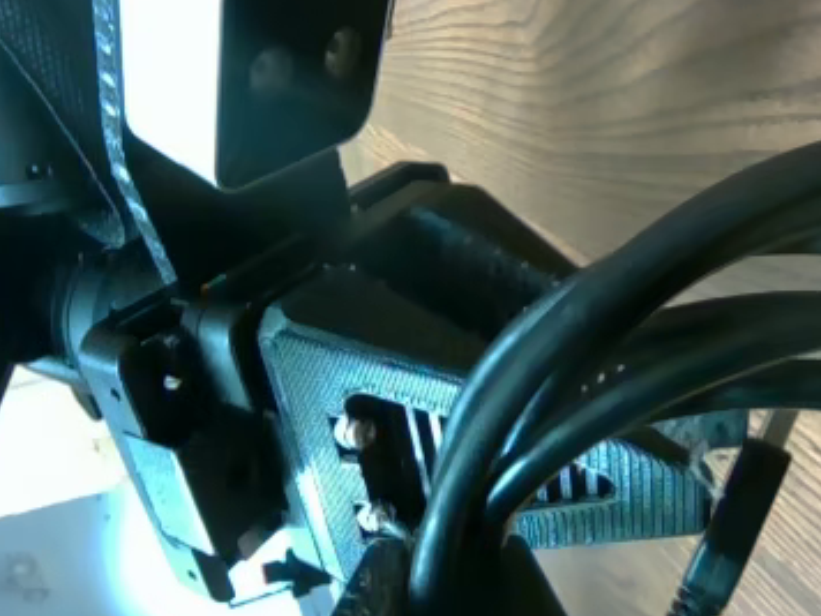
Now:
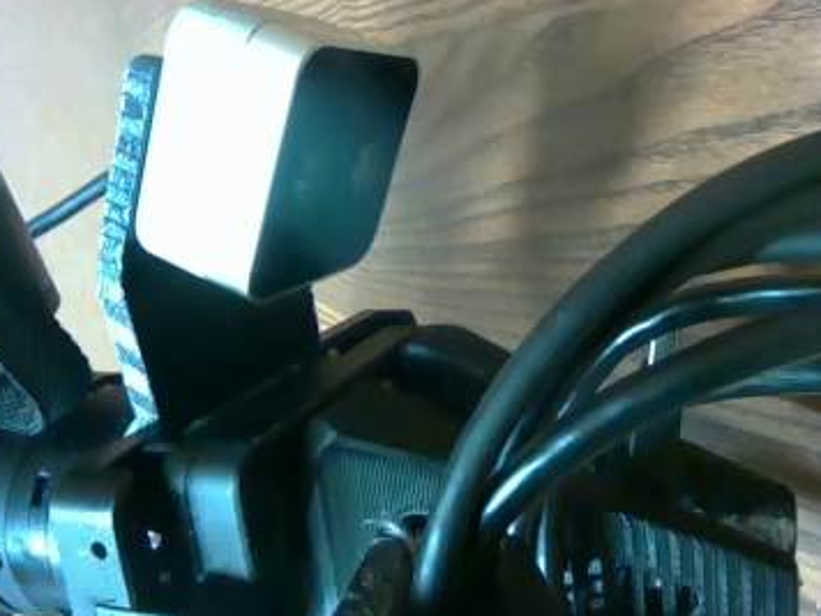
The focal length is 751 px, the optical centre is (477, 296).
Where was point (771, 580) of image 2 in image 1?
moved
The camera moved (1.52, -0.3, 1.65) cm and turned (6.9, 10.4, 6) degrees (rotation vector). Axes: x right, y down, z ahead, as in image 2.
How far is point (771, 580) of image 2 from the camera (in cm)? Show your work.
Same point in image 1: it moved, so can't triangulate
Estimated depth ~ 11.1 cm
